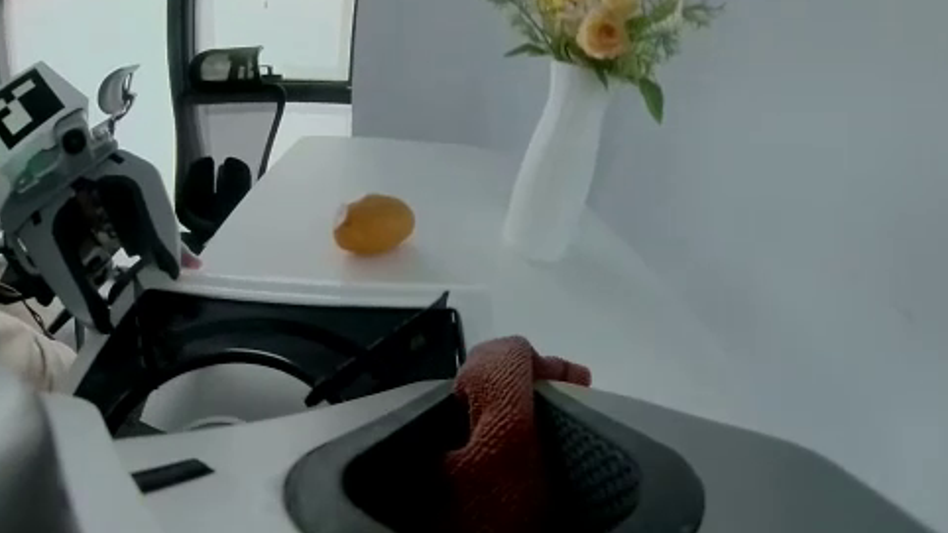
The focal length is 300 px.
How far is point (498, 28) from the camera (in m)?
1.011
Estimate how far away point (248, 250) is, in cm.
29.3
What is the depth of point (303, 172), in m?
0.476
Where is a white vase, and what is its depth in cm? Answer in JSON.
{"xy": [557, 174], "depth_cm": 33.5}
